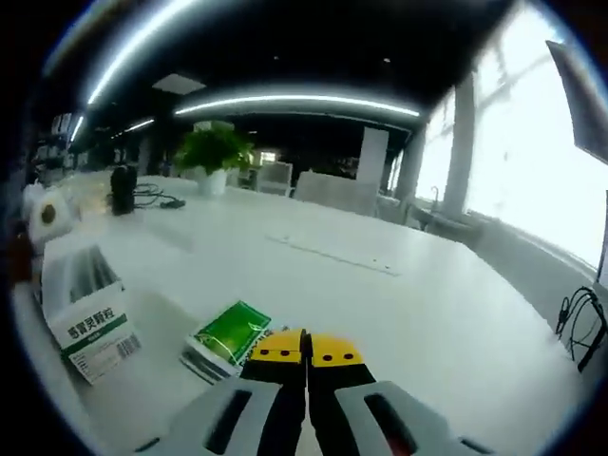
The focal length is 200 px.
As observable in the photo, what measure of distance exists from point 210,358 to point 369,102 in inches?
154.15

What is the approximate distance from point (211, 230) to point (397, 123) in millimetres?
4343

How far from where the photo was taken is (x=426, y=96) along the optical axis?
237.2 centimetres

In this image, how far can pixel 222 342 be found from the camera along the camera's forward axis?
0.409ft

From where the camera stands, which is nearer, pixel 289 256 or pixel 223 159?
pixel 289 256

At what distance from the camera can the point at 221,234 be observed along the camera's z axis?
40.2cm

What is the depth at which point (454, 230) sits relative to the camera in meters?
1.24

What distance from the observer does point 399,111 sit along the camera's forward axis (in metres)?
3.05

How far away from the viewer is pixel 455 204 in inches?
70.24

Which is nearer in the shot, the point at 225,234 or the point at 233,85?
the point at 225,234

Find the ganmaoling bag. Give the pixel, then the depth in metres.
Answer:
(226, 334), 0.133 metres

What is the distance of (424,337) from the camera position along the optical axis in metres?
0.20

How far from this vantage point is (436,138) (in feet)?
8.54

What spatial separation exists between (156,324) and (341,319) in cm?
20.6

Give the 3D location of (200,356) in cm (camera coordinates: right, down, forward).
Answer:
(-8.6, 9.3, 11.3)

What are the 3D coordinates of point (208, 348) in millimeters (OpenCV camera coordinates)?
(-77, 83, 114)

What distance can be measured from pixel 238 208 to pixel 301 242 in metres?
0.33

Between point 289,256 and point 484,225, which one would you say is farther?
point 484,225
